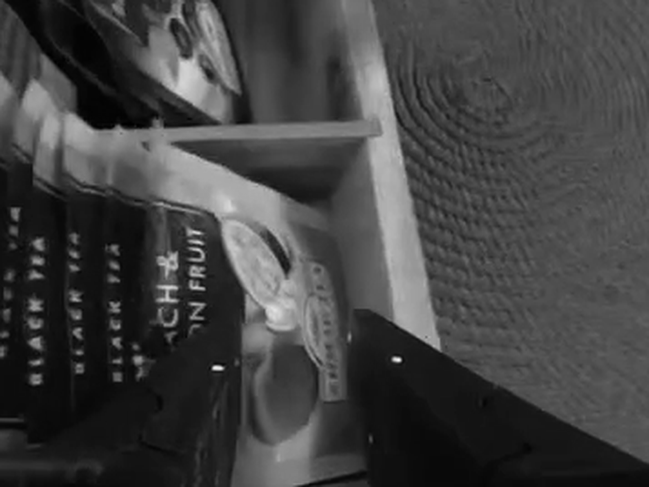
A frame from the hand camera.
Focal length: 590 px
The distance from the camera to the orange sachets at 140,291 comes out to 10 cm.
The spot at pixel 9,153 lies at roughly 10 cm from the camera.
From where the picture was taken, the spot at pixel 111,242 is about 10 cm away.
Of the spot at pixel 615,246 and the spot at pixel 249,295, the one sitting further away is the spot at pixel 615,246.
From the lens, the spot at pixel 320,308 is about 12 cm away.
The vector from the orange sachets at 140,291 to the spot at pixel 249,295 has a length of 2 cm.
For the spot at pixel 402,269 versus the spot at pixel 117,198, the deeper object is the spot at pixel 402,269.
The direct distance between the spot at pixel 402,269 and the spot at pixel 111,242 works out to 6 cm.
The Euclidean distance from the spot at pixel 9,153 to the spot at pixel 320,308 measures 7 cm.
